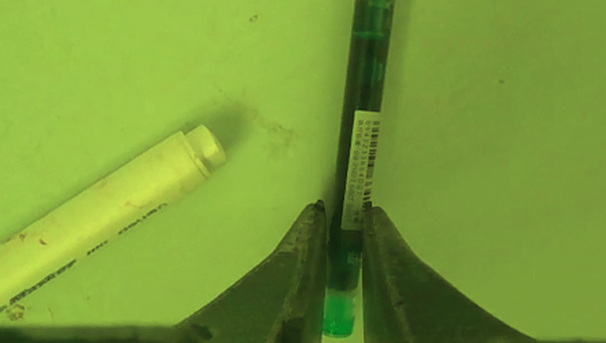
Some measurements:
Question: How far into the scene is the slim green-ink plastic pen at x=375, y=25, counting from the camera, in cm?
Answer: That's 14.0 centimeters.

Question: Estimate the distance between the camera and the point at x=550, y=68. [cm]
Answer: Maybe 16.2 centimeters.

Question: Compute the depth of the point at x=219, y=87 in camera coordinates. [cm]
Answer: It's about 14.1 centimeters away.

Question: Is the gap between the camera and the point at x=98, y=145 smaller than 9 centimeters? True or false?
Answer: False.

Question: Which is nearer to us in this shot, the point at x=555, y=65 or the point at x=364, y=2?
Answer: Looks like the point at x=364, y=2.

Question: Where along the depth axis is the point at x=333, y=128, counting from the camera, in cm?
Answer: Close to 15.0 centimeters.

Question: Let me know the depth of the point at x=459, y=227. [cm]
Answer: That's 16.4 centimeters.

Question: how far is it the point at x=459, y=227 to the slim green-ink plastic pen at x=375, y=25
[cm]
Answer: Straight line: 6.2 centimeters.

